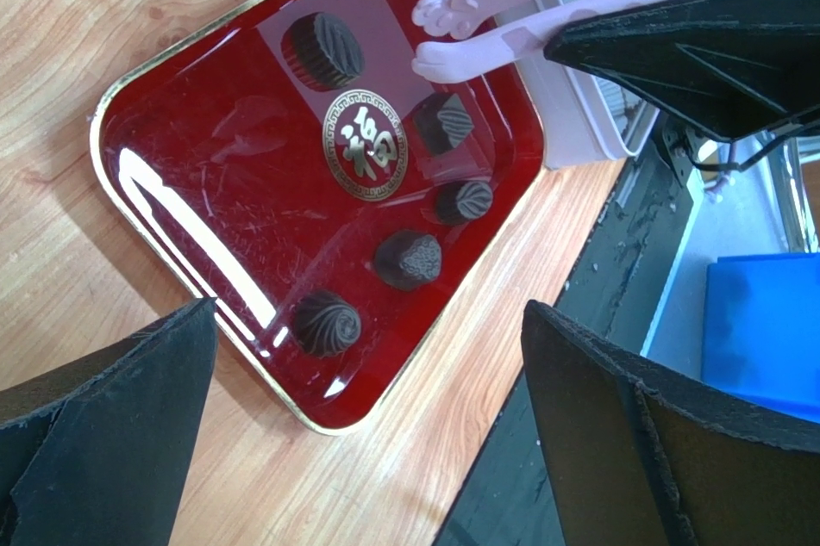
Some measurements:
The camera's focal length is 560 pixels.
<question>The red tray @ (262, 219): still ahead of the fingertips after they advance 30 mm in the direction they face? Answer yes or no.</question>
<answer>Yes</answer>
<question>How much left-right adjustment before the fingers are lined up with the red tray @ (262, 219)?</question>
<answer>4.6 cm to the left</answer>
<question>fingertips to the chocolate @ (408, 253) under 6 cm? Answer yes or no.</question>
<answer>No</answer>
